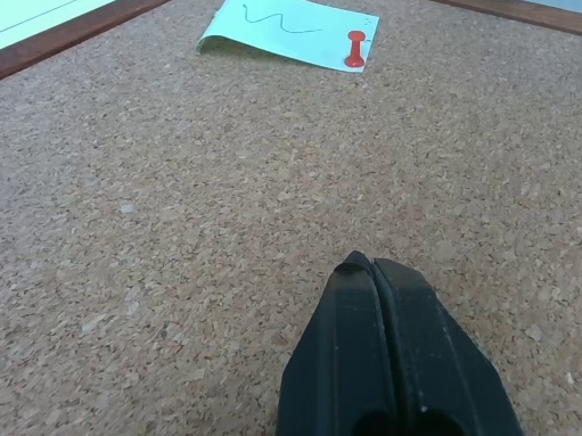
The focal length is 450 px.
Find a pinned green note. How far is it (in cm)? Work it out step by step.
Pixel: (279, 23)
Edge pixels: (215, 16), (373, 37)
Size in the image = √((373 − 215)² + (37 − 16)²) = 159 px
True size ≈ 6.9 cm
Distance = focal length × true size / size in the image = 450 × 6.9 / 159 = 19.5 cm
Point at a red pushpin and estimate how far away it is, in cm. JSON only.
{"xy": [352, 60], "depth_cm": 17.9}
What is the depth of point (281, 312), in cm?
10.4
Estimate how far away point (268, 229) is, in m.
0.121
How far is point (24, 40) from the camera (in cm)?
18.9
